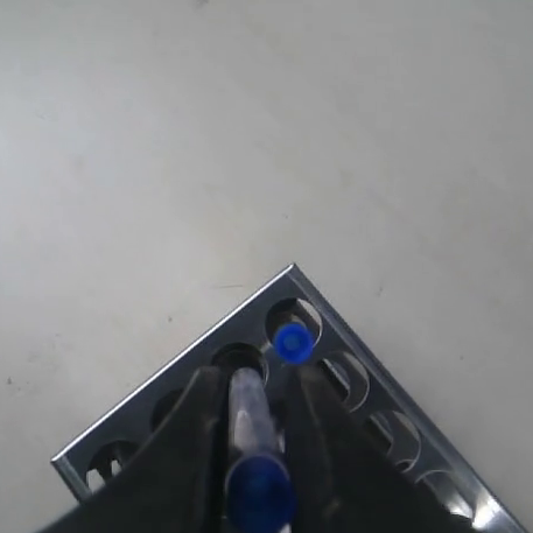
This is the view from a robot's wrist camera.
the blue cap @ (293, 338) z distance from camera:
17 centimeters.
